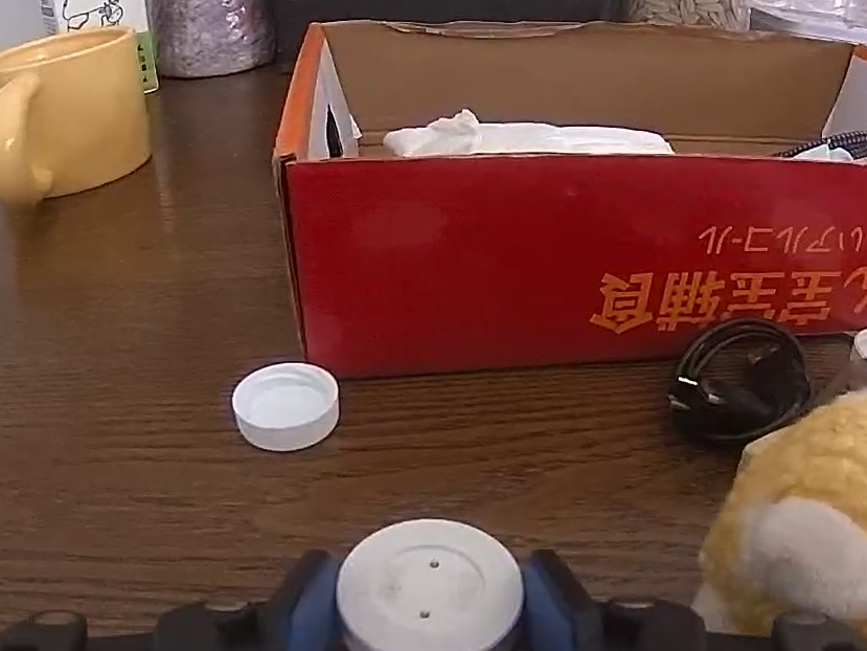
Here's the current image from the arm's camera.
Of the two objects, the white cap at [287, 407] and the yellow mug, the one with the shorter real length is the white cap.
Seen from the camera, the offset of the red cardboard box at [647, 266] from the yellow mug at [67, 125] is 25.0 centimetres to the right, 9.8 centimetres down and 13.8 centimetres back.
The horizontal direction the white cap at [287, 407] must move in the image to reach the yellow mug is left.
Left/right direction to push the flat white disc to the red cardboard box at [647, 266]: right.
Vertical direction of the flat white disc from the white cap at [287, 407] in the frame: down
the depth move for the white cap at [287, 407] to reach the yellow mug, relative to the camera, is farther
